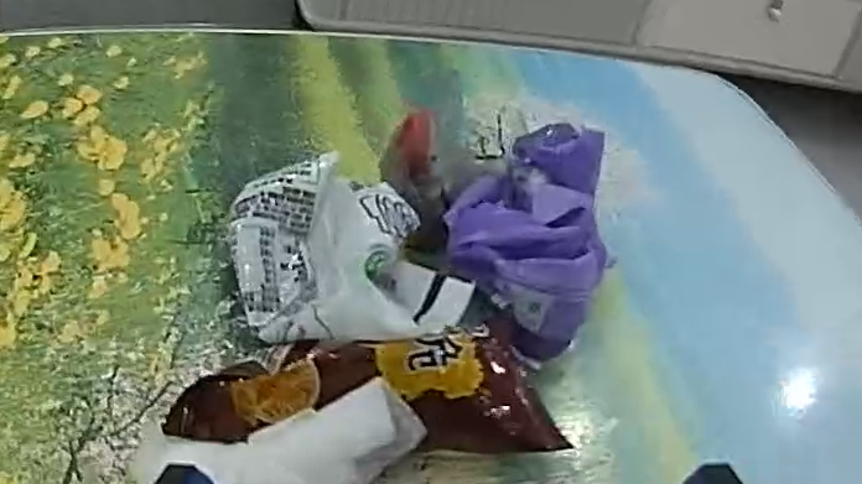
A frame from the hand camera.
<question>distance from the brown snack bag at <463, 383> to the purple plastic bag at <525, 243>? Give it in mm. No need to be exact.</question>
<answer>roughly 51mm</answer>
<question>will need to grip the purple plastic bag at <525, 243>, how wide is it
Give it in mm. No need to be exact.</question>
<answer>roughly 48mm</answer>
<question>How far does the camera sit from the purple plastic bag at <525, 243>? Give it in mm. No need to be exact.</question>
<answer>roughly 234mm</answer>
